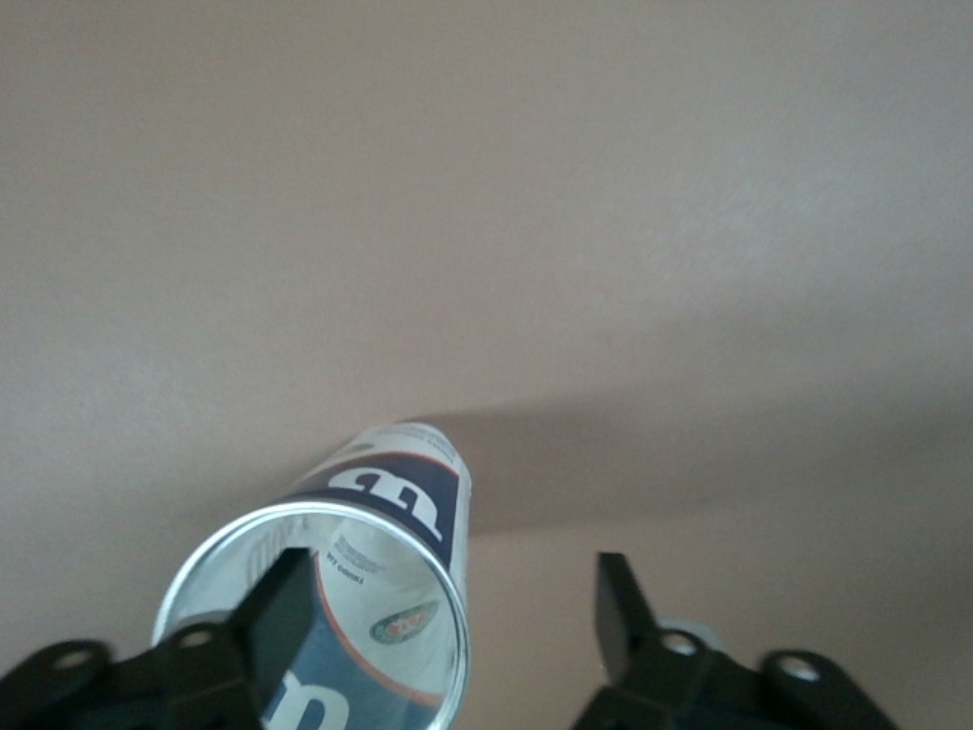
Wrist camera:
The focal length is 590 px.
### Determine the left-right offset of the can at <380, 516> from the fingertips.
left 17 mm

